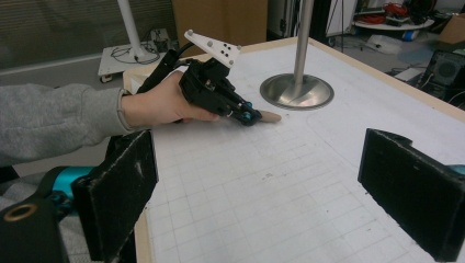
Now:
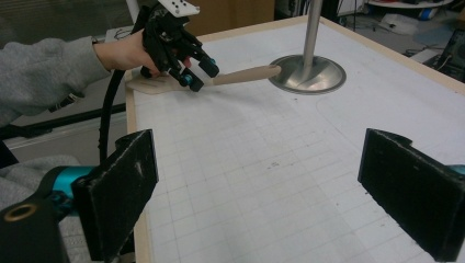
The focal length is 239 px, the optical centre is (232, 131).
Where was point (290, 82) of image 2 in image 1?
[282, 99]
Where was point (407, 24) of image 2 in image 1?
[392, 45]
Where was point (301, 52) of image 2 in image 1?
[291, 70]
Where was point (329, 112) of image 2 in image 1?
[319, 126]
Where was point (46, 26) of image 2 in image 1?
[43, 44]
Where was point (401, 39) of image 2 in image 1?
[387, 59]
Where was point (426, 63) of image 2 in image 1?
[410, 80]
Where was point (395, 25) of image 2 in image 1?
[380, 45]
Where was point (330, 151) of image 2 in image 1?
[320, 163]
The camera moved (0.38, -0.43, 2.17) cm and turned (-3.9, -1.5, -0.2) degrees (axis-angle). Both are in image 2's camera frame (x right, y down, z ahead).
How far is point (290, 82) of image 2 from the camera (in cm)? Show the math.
In image 1: (282, 99)
Lens distortion: small
With the camera's turn undone = (282, 99) rotated by (3.9, 1.5, 0.2) degrees = (289, 82)
Shift in x = 289 - 290 = -1 px, too small to triangulate
Depth by eye ≈ 43.0 cm
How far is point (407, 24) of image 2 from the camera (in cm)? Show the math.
In image 1: (392, 45)
Lens distortion: small
With the camera's turn undone = (392, 45) rotated by (3.9, 1.5, 0.2) degrees = (406, 25)
Shift in x = 406 - 407 = -1 px, too small to triangulate
Depth by eye ≈ 231.5 cm
